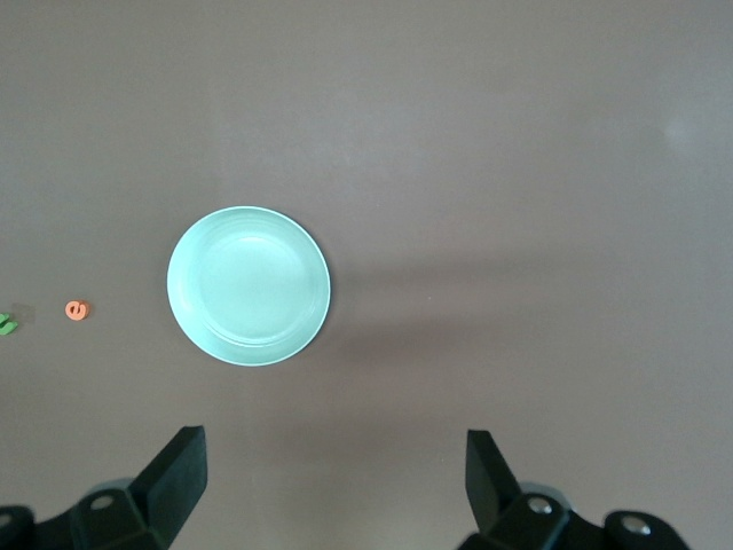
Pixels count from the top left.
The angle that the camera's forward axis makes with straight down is 9 deg.
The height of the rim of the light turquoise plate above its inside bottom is 2.2 cm.
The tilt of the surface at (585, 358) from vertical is 90 deg.
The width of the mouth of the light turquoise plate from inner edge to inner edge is 18.6 cm.
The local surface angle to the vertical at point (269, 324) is 88 deg.
